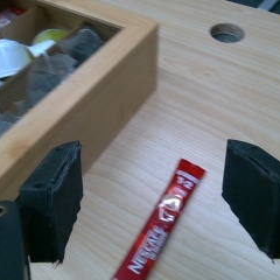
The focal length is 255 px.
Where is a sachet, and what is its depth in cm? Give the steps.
Location: (160, 225)
Edge pixels: (148, 218), (170, 231)
Span in pixels = √((170 - 148)² + (231 - 218)²) = 26 px
True span ≈ 2.1 cm
Distance = focal length · true span / span in pixels = 255 · 2.1 / 26 = 20.6 cm
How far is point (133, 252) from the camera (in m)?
0.199
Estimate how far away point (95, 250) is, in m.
0.209
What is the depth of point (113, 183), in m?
0.242
